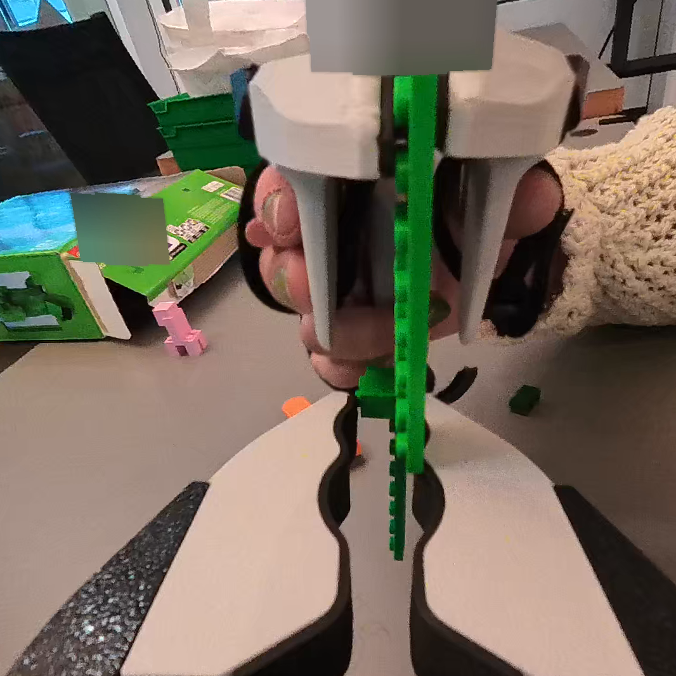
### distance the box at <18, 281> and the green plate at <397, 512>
42.1 cm

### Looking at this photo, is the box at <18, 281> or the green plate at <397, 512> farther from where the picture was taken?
The box

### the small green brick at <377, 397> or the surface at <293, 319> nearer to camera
The small green brick at <377, 397>

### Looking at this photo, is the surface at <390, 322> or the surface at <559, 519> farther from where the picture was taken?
The surface at <390, 322>

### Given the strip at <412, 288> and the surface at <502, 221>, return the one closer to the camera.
The strip at <412, 288>

